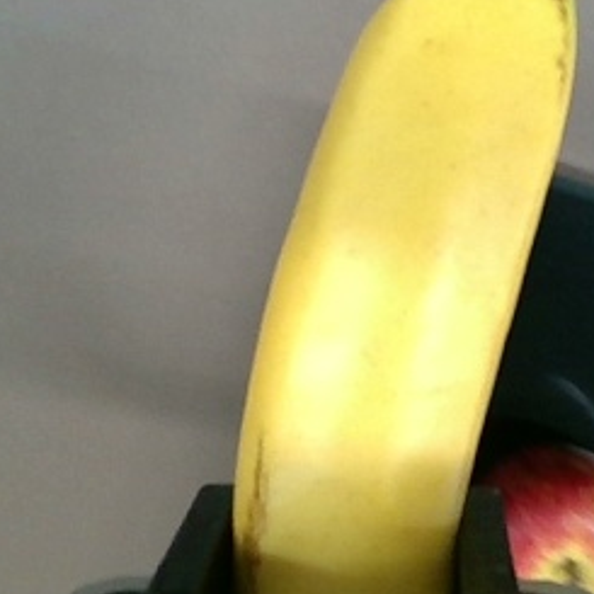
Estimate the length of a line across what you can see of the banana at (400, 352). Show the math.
True size ≈ 3.5 cm
Edges: (263, 326), (495, 370)
Size in pixels = √((495 − 263)² + (370 − 326)²) = 236 px
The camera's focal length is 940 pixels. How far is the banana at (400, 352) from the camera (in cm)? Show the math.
Depth = focal length × true size ÷ size in pixels = 940 × 3.5 ÷ 236 = 13.9 cm
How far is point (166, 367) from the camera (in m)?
0.402
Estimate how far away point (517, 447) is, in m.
0.408
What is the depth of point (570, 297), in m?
0.392
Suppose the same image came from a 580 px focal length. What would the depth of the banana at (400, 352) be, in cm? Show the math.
Depth = focal length × true size ÷ size in pixels = 580 × 3.5 ÷ 236 = 8.6 cm
